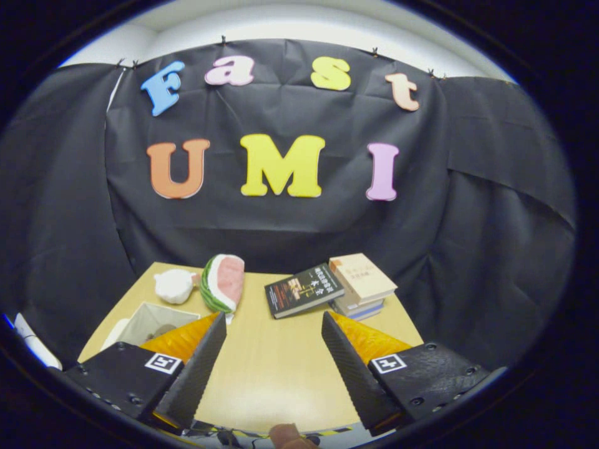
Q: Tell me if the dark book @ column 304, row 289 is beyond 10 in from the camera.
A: yes
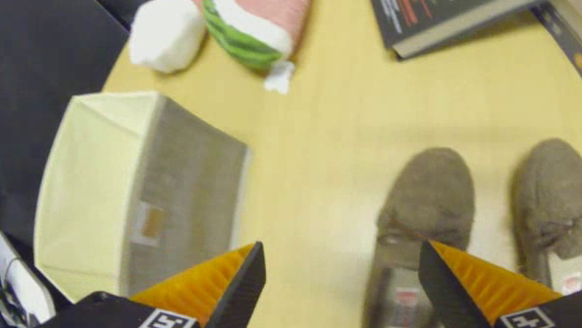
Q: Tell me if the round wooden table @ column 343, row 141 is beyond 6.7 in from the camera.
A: yes
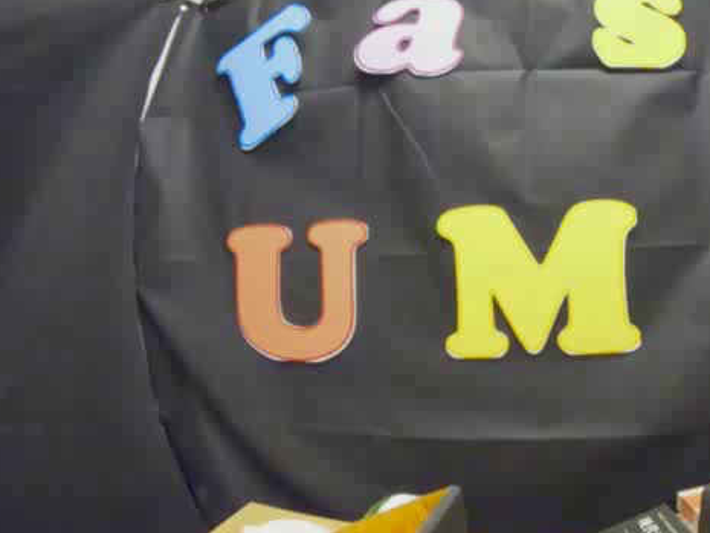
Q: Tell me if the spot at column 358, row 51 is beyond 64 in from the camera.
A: no
